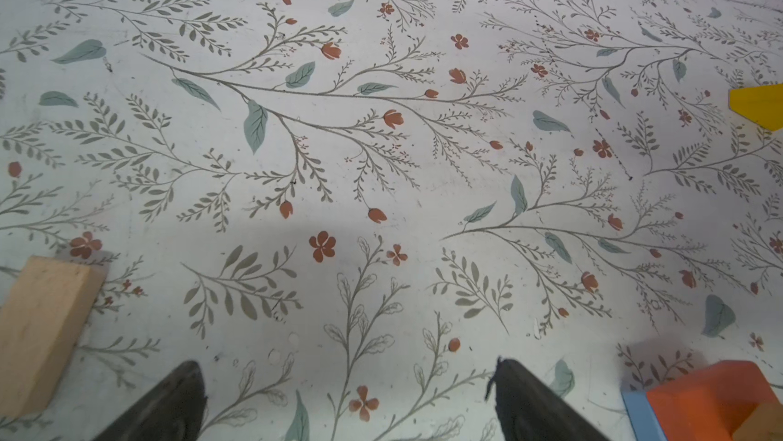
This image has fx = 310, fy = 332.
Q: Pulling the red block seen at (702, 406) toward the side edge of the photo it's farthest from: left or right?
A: left
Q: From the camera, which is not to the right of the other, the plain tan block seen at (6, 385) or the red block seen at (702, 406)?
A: the plain tan block
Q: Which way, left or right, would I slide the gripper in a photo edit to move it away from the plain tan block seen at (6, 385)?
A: right
